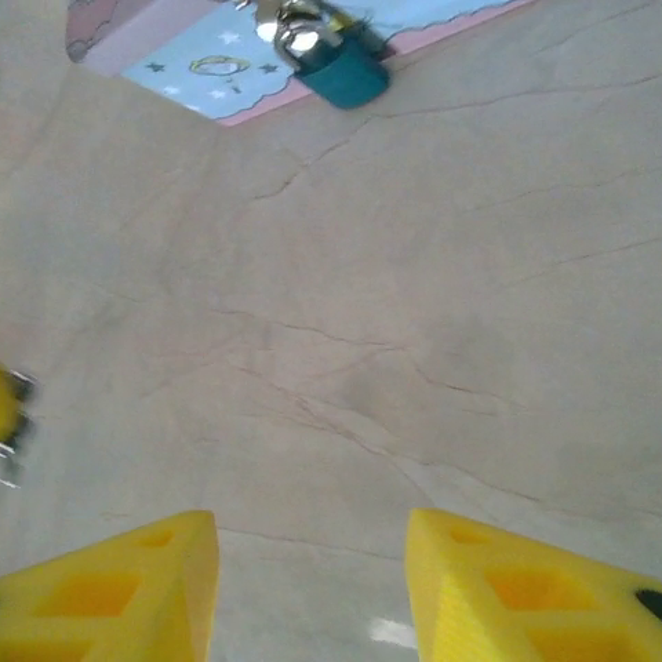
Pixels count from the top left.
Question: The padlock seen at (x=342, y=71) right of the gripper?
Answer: Yes.

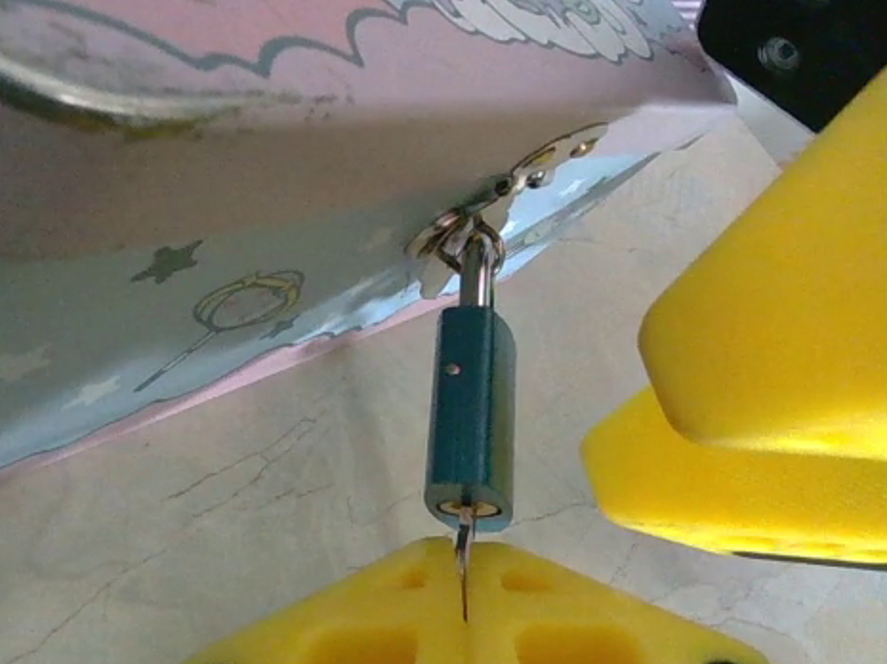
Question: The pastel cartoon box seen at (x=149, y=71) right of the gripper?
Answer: No.

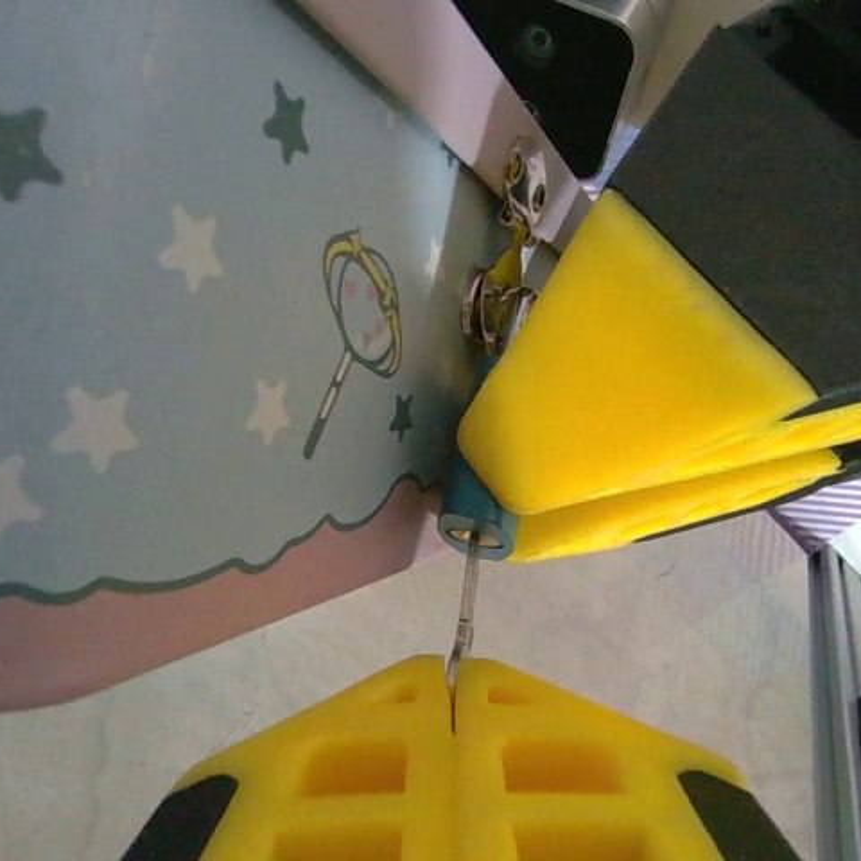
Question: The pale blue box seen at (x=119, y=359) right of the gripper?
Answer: No.

